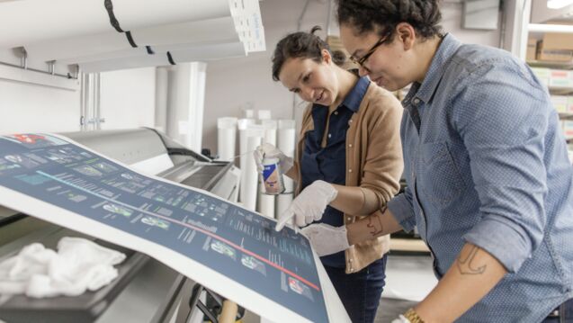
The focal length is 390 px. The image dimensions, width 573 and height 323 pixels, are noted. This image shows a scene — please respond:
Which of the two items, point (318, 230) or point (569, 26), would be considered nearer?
point (318, 230)

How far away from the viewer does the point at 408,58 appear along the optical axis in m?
0.79

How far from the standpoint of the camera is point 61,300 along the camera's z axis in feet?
1.34

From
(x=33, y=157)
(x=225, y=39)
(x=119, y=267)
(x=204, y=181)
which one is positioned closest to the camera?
(x=119, y=267)

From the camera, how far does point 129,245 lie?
0.50 m

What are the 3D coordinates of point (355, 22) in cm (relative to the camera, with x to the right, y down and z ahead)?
(14, -29, 80)

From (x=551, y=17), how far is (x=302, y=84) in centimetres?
302

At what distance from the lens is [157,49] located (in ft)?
4.30

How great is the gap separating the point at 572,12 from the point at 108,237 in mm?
3677

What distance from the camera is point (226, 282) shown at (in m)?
0.50

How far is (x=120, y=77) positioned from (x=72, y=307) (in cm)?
191

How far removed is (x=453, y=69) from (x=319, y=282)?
1.53 ft

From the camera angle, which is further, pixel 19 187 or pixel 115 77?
pixel 115 77

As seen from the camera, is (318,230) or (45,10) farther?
(318,230)

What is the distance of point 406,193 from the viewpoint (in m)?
1.04

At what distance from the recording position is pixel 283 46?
51.9 inches

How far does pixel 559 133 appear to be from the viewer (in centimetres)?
70

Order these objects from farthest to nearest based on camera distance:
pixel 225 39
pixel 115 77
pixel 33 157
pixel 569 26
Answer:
pixel 569 26 > pixel 115 77 > pixel 225 39 > pixel 33 157

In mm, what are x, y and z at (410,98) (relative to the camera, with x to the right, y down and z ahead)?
(277, -141, 860)

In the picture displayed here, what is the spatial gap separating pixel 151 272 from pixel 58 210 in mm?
158

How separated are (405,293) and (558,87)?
2246mm

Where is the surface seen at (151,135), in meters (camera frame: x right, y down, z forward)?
(-0.63, -0.12, 1.79)

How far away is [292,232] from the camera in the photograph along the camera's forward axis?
0.96m
